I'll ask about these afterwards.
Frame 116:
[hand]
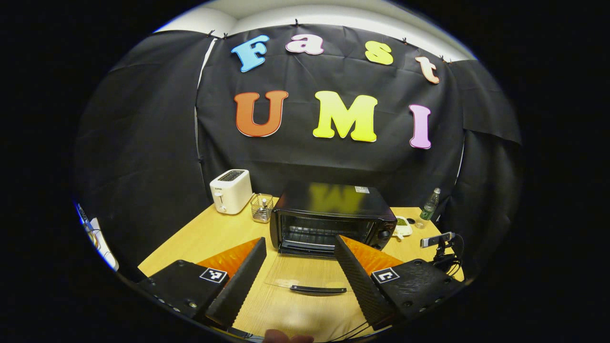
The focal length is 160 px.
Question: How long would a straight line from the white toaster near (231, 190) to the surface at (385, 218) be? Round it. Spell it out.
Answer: Fifty-two centimetres.

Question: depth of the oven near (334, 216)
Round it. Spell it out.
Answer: Thirty-two centimetres.

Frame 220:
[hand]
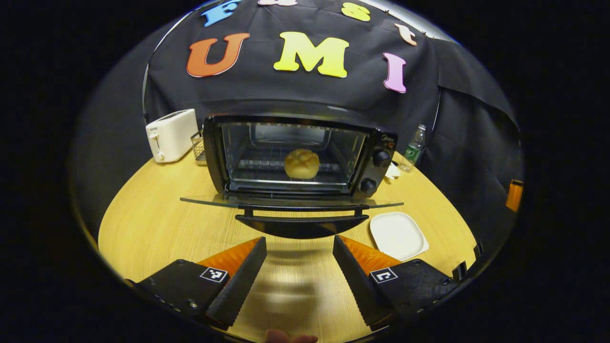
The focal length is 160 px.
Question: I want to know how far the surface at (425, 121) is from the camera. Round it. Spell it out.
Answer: Sixty-five centimetres.

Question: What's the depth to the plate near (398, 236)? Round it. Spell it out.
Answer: Twenty-three centimetres.

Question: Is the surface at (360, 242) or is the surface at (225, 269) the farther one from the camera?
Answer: The surface at (360, 242).

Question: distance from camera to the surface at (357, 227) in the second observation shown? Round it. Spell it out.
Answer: Twenty-five centimetres.

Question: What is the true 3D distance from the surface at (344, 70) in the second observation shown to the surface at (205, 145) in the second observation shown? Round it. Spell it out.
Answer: Sixty-eight centimetres.

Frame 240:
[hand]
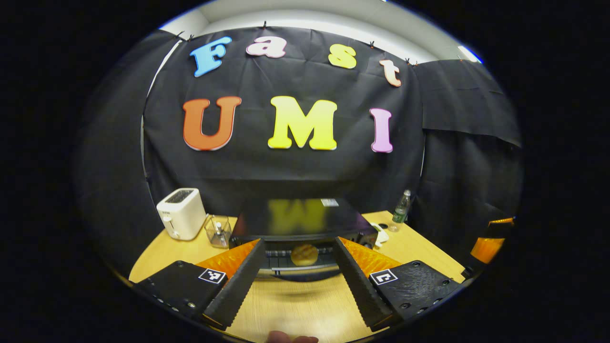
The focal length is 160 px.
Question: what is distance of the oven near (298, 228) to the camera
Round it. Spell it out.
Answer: Twenty-nine centimetres.

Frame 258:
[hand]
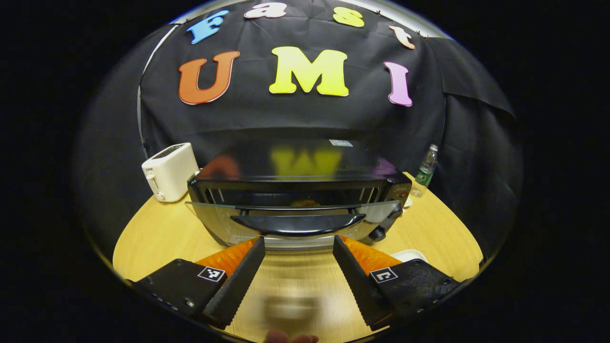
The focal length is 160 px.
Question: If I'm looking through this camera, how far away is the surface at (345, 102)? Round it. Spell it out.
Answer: Fifty-six centimetres.

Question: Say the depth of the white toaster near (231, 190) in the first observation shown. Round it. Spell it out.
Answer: Fifty-three centimetres.

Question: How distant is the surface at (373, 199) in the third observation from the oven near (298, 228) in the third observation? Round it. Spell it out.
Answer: Sixty-seven centimetres.

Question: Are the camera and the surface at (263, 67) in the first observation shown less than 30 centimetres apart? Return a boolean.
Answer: False

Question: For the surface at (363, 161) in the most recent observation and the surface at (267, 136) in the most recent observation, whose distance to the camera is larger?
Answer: The surface at (267, 136) in the most recent observation.

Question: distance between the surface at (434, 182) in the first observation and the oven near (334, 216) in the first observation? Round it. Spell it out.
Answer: Eighty-two centimetres.

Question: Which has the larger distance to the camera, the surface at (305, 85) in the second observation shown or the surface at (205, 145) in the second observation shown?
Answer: The surface at (305, 85) in the second observation shown.

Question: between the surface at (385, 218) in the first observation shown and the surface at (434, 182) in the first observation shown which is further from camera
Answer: The surface at (434, 182) in the first observation shown.

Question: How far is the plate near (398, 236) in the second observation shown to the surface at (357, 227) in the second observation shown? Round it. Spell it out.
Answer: Nine centimetres.

